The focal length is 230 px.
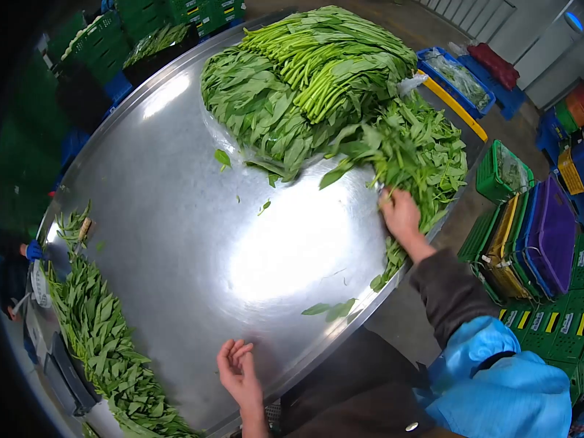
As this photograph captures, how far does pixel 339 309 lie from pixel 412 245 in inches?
8.48

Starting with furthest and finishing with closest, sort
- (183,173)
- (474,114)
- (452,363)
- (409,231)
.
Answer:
(474,114), (183,173), (409,231), (452,363)

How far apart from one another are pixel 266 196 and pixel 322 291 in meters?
0.254

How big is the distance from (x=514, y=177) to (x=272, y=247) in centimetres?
214.9

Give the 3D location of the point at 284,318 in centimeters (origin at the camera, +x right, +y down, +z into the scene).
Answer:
(-2.2, 21.9, 46.6)

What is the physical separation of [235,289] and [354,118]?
1.675ft

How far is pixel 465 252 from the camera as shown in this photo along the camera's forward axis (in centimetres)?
123.4

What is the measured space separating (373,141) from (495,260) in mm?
1061

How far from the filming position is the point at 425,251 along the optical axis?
39.4 centimetres

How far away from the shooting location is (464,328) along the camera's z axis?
0.721 ft

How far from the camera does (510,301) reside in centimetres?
85.9

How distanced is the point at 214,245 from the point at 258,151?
0.238 m

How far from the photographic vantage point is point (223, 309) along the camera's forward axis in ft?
1.530

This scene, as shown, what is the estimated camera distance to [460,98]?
1009mm

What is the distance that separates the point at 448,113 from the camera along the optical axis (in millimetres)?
665

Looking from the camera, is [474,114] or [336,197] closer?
[336,197]

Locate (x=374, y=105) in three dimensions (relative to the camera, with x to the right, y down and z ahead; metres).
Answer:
(0.224, -0.329, 0.555)

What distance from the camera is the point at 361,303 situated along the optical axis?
1.569 ft

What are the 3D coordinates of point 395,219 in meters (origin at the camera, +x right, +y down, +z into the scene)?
(0.218, 0.002, 0.445)

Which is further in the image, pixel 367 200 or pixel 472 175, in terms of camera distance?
pixel 472 175

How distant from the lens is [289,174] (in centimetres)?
49.6

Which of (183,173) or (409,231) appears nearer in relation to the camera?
(409,231)

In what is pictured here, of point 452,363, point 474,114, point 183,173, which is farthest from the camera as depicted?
point 474,114
